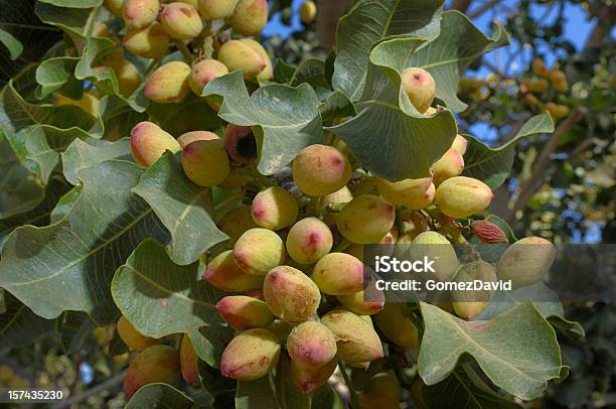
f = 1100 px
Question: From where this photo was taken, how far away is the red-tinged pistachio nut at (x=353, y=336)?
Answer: Roughly 0.354 meters

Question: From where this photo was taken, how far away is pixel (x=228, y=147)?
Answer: Roughly 0.380 meters

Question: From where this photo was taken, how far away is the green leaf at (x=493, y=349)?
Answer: Roughly 0.352 meters

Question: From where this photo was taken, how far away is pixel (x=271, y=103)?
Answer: Roughly 0.382 meters

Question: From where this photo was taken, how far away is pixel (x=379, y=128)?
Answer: Roughly 0.355 meters

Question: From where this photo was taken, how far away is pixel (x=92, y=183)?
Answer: Roughly 0.380 meters

